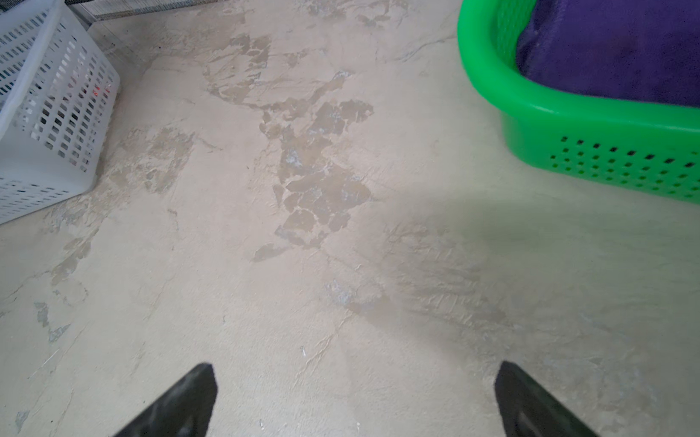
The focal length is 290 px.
Find the depth of the surface at (234,99).
Answer: Around 34.6 cm.
I'm trying to figure out if the surface at (287,93) or the surface at (351,319) is closer to the camera. Which?
Answer: The surface at (351,319) is closer.
Hey, which is nearer the camera, the surface at (566,302) or the surface at (138,167)?
Answer: Closer: the surface at (566,302)
Distance of the surface at (150,206) from the lens?
Answer: It's about 32.4 cm away.
Distance of the surface at (460,184) from the lens?
Answer: Somewhere near 22.2 cm.
